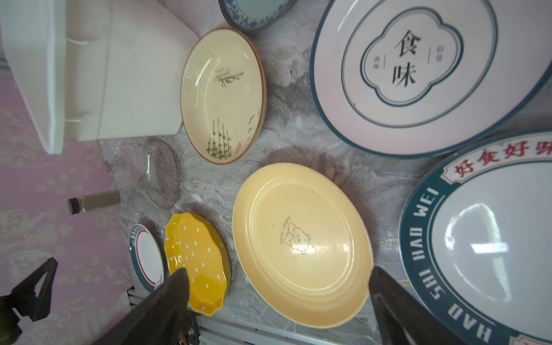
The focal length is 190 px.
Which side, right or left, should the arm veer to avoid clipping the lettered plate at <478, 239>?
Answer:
Left.
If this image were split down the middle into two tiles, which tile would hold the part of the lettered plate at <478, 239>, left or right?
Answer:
Right.
